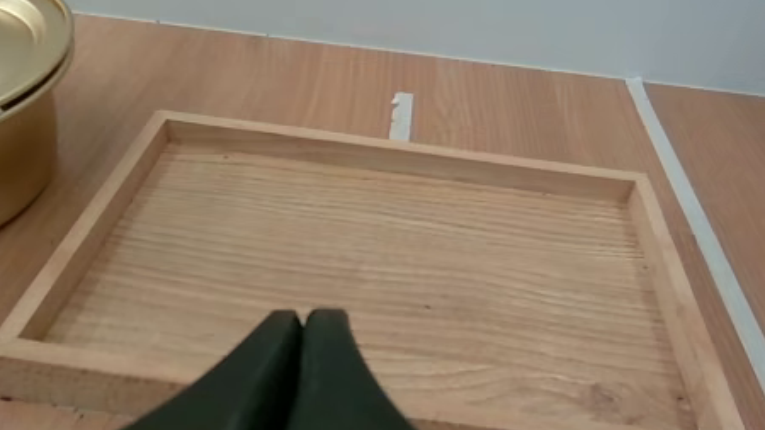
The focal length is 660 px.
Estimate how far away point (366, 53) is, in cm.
47.6
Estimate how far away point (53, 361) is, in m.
0.223
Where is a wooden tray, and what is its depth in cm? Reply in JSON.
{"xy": [515, 293], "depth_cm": 28.7}
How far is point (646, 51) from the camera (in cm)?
46.5
